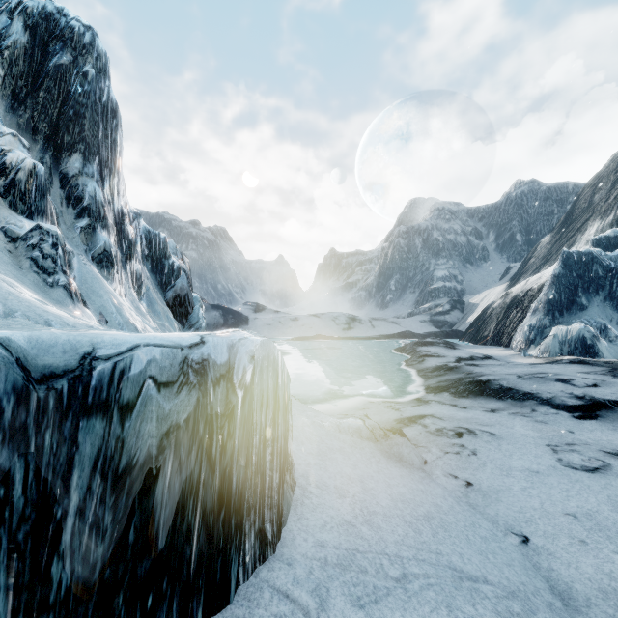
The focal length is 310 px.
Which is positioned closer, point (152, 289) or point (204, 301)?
point (152, 289)

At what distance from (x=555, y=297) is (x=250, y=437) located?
2699cm

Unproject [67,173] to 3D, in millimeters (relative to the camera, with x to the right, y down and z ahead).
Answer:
(-4556, -2555, 5820)

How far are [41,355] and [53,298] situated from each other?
2.98 meters

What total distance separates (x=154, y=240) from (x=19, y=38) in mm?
4503

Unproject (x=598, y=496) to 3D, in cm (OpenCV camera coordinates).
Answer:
(447, 290, 478)

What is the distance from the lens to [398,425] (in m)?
7.95

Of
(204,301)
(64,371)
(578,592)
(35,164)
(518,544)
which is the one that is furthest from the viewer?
(204,301)

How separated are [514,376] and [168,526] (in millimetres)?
13538

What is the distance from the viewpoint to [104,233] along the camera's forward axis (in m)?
6.10

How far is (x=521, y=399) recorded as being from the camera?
31.9 feet

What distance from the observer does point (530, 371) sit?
42.8 feet

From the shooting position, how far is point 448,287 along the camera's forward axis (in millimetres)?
53312

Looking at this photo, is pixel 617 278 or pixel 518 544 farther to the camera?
pixel 617 278

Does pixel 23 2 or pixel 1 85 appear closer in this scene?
pixel 1 85

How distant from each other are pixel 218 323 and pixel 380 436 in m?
32.5

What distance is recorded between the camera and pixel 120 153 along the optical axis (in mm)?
7355

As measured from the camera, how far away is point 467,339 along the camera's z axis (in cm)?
3088

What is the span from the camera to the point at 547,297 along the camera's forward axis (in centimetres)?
2248

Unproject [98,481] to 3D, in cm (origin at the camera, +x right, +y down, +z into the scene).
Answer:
(-81, 66, 118)

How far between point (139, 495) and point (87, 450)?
28 centimetres

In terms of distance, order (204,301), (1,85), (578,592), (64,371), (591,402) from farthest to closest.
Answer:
(204,301)
(591,402)
(1,85)
(578,592)
(64,371)

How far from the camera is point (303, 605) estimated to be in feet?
5.93
